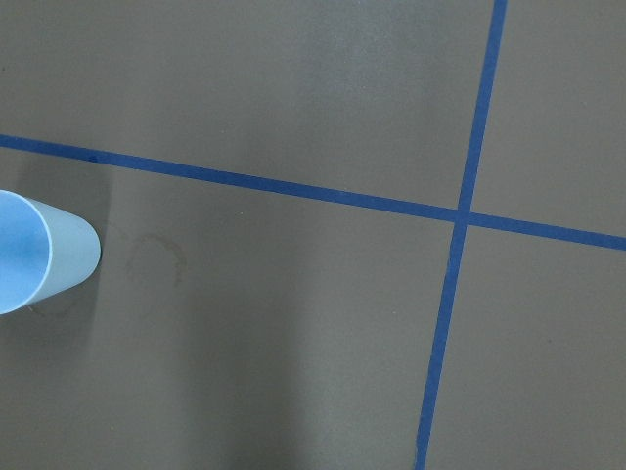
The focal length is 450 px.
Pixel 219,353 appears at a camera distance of 35.6 centimetres.
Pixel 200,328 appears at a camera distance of 35.6 centimetres.
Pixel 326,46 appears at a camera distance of 35.2 centimetres.
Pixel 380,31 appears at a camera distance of 35.1 centimetres.
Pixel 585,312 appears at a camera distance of 35.0 centimetres.
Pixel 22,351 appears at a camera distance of 36.0 centimetres.
